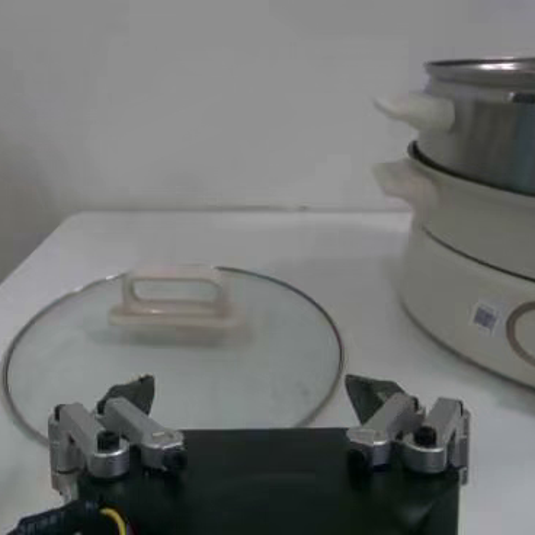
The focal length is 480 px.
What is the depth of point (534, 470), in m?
0.294
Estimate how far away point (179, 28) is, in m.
0.629
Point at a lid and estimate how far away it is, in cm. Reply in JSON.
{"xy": [217, 329], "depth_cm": 43.4}
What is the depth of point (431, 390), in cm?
36.0
